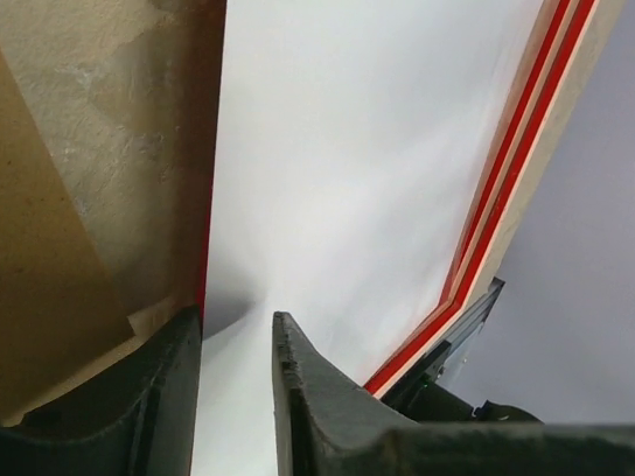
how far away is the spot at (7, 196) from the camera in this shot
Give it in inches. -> around 3.7in
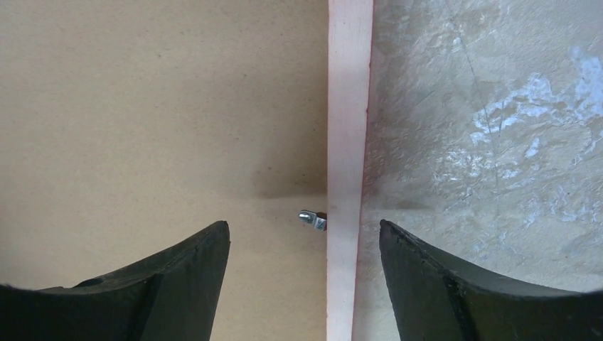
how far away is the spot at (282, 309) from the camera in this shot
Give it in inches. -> around 8.4in
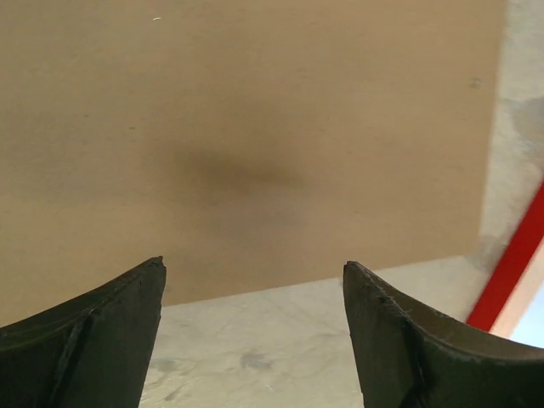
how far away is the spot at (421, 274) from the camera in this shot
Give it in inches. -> around 8.9in
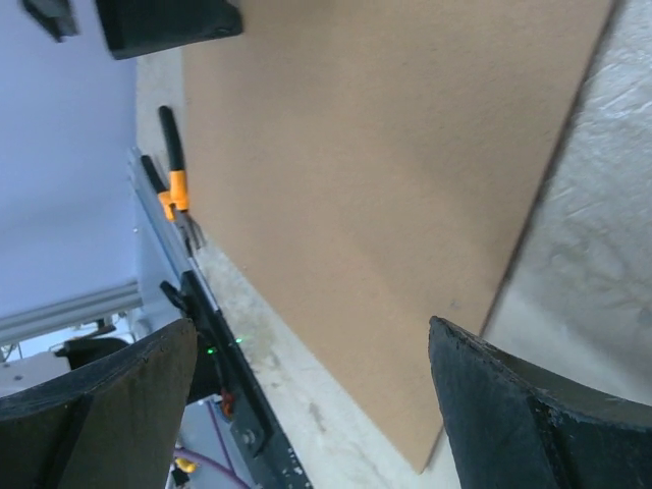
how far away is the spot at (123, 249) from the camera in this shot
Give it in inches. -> around 26.8in
